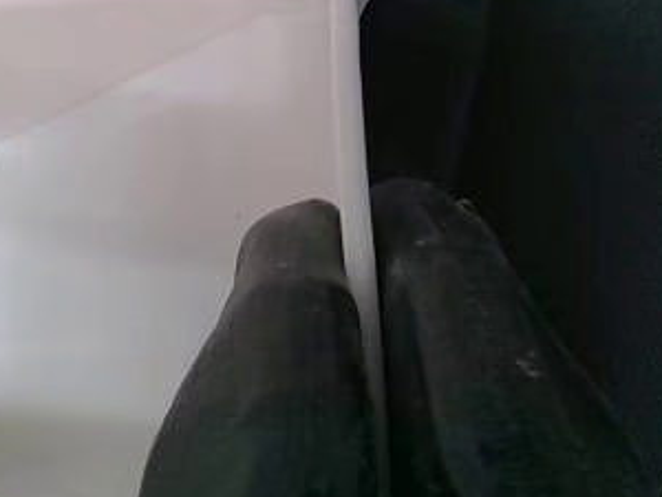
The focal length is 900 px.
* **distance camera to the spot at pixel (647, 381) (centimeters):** 11.6
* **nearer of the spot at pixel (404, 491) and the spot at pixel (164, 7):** spot at pixel (404, 491)
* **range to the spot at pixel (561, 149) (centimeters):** 12.9
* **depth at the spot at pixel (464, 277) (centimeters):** 7.1
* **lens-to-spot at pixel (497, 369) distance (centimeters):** 6.3
